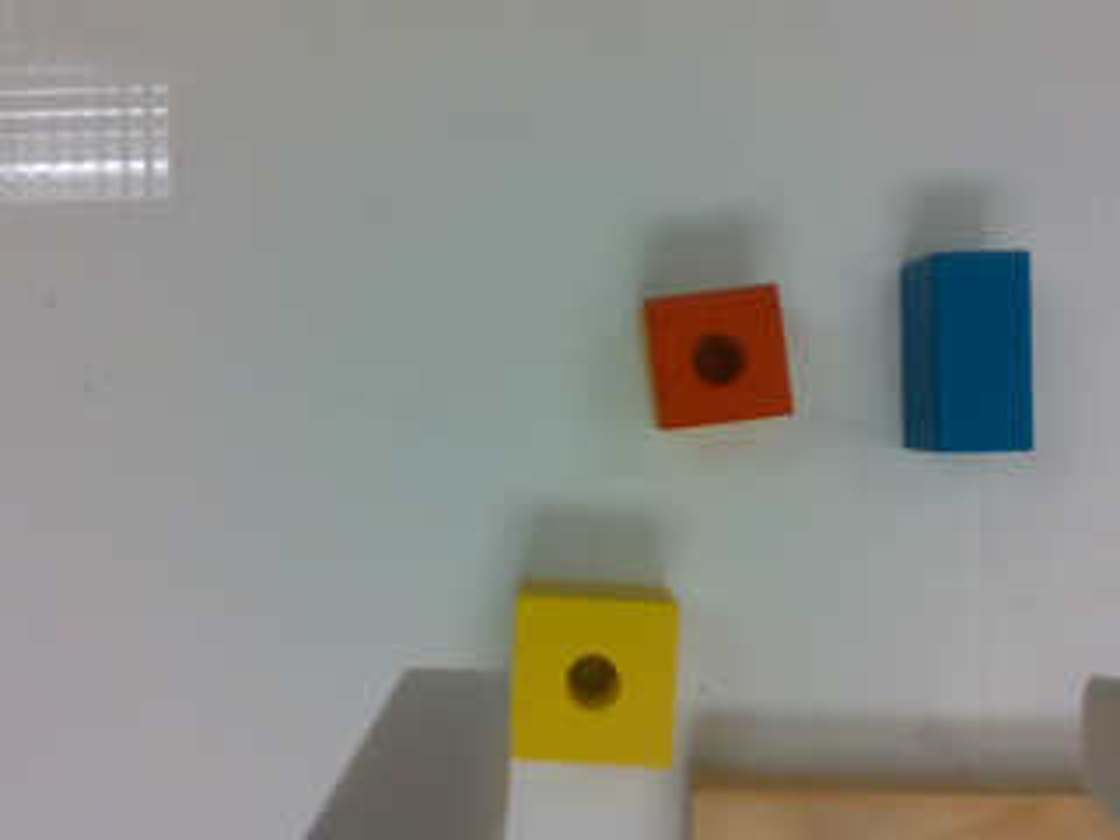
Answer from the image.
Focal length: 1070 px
Input: gripper aperture needed for the yellow block at (596, 642)?
Output: Around 1.9in.
